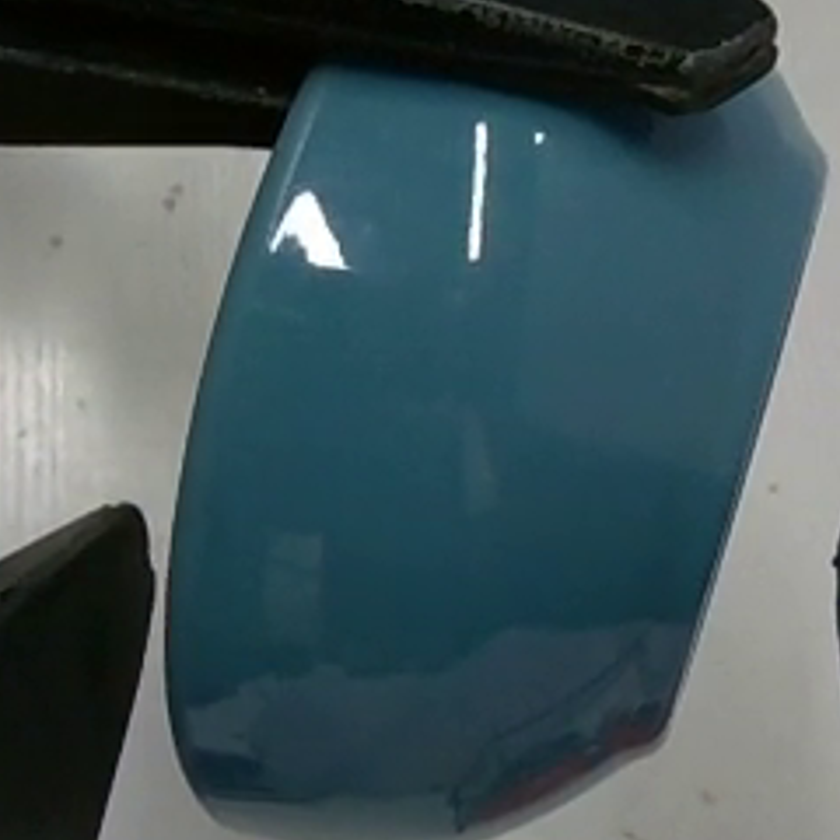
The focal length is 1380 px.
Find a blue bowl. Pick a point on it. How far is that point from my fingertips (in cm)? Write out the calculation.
Where the fingertips would meet: pixel (485, 546), depth ~ 14.9 cm
Blue bowl: pixel (502, 327), depth ~ 11.3 cm
Forward = object depth - fingertip depth = 11.3 - 14.9 = -3.6 cm
Right of the fingertips ~ 0.3 cm
Down from the fingertips ~ -2.2 cm
Straight-line distance = sqrt(forward**2 + right**2 + down**2) = sqrt((-3.6)**2 + 0.3**2 + (-2.2)**2) = 4.2 cm
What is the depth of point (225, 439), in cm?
11.2
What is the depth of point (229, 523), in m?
0.113
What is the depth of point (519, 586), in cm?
11.8
